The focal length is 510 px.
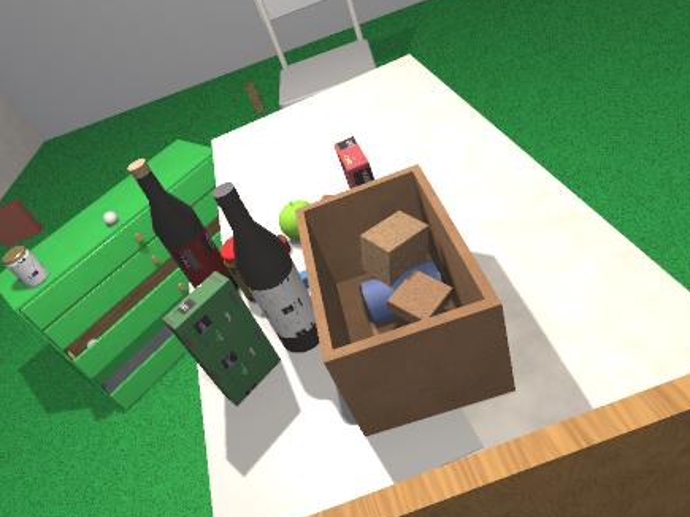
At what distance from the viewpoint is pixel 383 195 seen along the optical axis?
0.788 m

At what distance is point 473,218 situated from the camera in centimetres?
91.2

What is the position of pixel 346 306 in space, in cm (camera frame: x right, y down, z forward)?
(0.2, 7.9, 84.4)

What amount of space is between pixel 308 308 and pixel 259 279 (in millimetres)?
108

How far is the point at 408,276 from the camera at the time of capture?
73.0cm

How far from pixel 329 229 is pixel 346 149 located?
15.0cm

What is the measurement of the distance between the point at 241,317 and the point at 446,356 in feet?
0.952

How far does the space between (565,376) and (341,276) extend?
0.372 m

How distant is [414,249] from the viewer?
758mm

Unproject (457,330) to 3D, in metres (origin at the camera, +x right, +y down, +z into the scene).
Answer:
(0.121, 0.078, 0.568)

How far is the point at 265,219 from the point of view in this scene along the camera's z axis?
3.610 ft

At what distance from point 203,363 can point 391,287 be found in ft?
0.943

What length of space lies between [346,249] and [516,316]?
0.903 feet

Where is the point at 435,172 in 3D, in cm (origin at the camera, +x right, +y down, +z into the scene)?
(18.1, -17.4, 104.0)

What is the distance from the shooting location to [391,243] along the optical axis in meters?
0.728

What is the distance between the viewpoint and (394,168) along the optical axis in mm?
1091

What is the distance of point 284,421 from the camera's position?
726 mm

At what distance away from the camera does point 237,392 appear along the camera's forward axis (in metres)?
0.757
